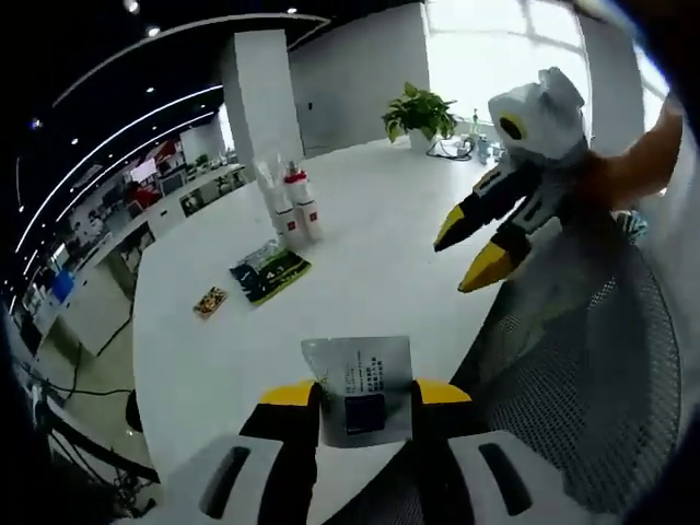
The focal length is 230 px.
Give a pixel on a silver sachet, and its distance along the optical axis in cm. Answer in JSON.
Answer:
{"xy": [359, 383], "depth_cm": 10.8}

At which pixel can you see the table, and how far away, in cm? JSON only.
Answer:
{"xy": [372, 264], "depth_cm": 36.2}

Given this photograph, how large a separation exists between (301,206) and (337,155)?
37.06 inches

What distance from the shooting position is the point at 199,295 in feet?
1.195

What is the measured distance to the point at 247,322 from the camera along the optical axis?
0.300 metres

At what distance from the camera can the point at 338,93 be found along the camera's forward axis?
2365 mm

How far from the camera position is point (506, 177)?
16.5 cm

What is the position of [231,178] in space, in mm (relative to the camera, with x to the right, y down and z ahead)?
(-2342, -1752, 3431)

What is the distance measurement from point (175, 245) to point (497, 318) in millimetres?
889

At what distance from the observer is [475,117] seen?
3.283 feet

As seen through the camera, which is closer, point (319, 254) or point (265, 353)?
point (265, 353)

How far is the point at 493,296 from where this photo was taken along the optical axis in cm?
27.1

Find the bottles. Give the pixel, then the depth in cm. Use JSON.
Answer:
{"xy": [292, 205], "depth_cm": 38.7}

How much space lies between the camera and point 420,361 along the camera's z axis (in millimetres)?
223

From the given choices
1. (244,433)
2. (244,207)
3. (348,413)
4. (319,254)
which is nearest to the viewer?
(244,433)

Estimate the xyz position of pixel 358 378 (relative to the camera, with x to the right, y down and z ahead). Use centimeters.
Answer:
(-0.2, 5.2, 10.9)

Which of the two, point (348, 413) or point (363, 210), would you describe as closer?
point (348, 413)

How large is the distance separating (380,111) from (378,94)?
222 millimetres

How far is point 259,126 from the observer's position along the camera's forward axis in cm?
205.2

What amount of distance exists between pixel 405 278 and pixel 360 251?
10.4 centimetres
